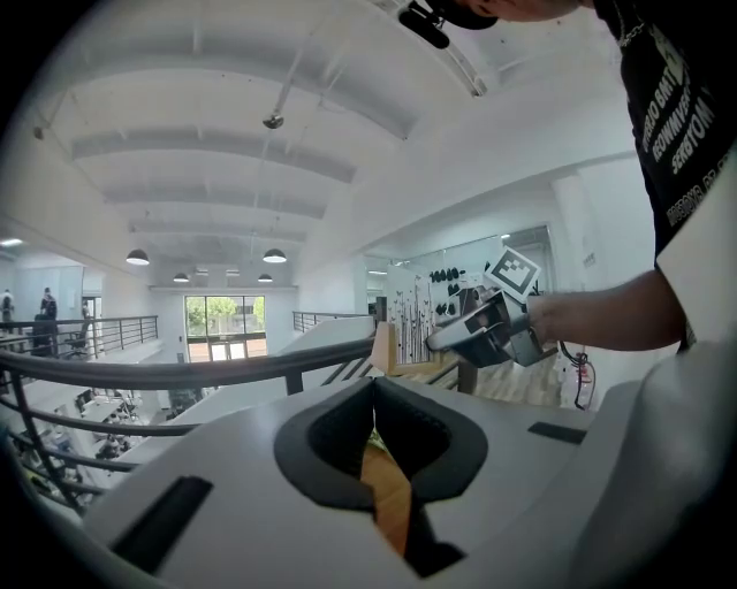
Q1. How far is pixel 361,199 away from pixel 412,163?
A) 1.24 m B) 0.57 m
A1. A) 1.24 m

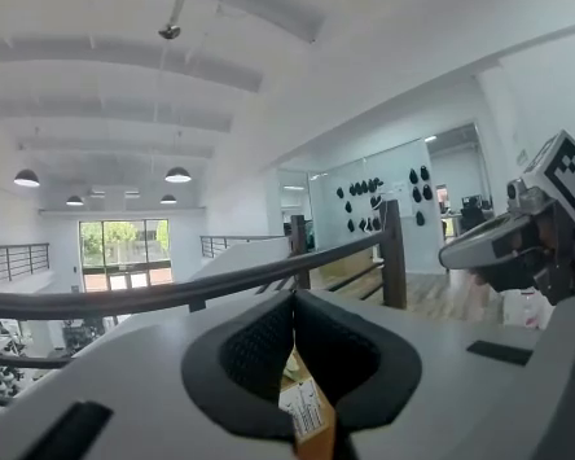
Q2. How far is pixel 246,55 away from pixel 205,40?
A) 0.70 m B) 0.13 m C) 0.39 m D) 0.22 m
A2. A) 0.70 m

